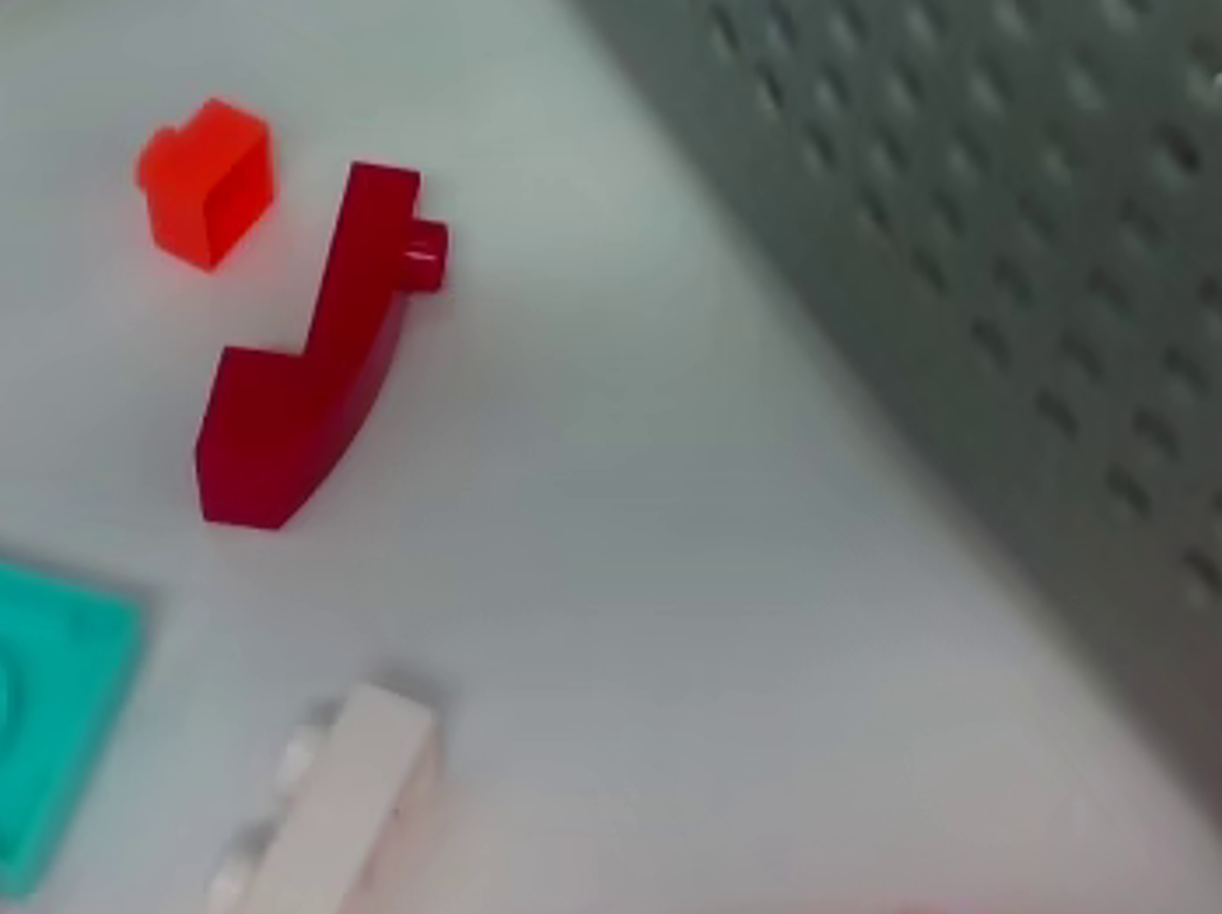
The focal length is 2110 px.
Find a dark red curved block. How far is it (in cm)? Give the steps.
Position in the image: (285, 411)
Edges: (214, 519), (419, 177)
Size in the image = sqrt((419 - 214)^2 + (519 - 177)^2) = 399 px
Physical size: about 5.1 cm
Depth = focal length * physical size / size in the image = 2110 * 5.1 / 399 = 27.0 cm
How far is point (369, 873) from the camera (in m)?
0.218
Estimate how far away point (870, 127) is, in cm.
22.6
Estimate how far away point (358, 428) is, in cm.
26.1
